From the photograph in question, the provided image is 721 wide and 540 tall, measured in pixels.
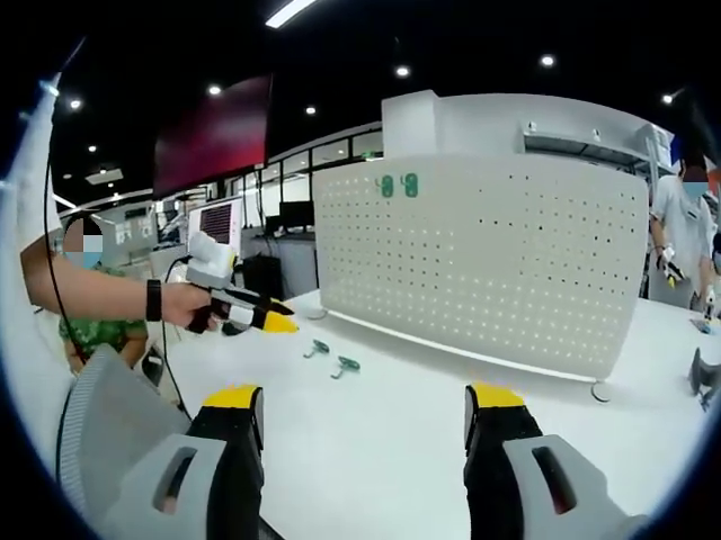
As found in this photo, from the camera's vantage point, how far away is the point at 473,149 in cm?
223.1

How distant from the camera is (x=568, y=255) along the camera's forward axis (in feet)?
0.879

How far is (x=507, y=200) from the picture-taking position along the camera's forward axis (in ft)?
1.023

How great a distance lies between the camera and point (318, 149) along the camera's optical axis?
4.236 m

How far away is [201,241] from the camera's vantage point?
265 mm

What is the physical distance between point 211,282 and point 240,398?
0.251 metres

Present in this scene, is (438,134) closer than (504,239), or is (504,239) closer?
(504,239)

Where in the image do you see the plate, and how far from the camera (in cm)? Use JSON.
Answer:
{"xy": [484, 259], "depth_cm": 36.0}

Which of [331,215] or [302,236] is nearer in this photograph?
[331,215]

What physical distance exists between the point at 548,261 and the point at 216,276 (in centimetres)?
49.1

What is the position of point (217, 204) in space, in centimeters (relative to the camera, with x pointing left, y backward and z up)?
(56.0, -75.8, 28.8)

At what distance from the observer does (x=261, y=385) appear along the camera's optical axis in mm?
348

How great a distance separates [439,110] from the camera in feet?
7.393

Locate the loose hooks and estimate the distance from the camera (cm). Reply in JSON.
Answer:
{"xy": [323, 347], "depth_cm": 45.5}

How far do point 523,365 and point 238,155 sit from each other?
901 millimetres

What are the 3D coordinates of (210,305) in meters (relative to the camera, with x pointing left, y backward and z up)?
(0.219, -0.287, -0.037)

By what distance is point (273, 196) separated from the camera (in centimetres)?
510.8

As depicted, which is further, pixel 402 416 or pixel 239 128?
pixel 239 128

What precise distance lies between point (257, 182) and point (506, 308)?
6035mm
